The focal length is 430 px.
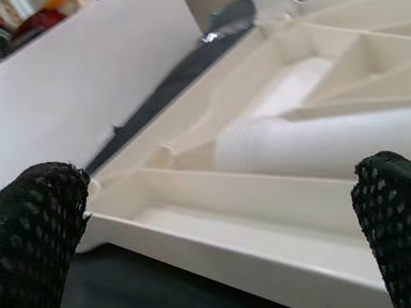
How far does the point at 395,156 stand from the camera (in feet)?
0.307

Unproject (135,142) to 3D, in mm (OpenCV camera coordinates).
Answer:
(-56, -9, 344)

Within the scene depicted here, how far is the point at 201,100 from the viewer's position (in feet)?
1.252

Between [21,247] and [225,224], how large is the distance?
0.635 ft

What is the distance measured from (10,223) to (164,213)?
23.1 centimetres

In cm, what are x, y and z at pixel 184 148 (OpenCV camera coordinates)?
(-1.7, -0.4, 33.7)

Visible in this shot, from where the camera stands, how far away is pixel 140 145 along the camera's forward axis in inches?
13.52

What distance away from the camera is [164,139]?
35.3 centimetres

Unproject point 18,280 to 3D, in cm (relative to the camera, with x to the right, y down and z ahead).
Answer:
(-2.8, 1.9, 6.2)

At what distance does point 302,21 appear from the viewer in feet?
1.292

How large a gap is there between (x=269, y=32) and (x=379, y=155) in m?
0.346

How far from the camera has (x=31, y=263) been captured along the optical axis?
0.219 ft

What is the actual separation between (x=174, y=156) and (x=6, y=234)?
265 mm

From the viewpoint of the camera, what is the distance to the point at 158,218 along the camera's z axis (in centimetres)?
29.4

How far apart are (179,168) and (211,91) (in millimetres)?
102

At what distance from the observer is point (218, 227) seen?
9.91 inches

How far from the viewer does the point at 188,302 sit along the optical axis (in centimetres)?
22.4
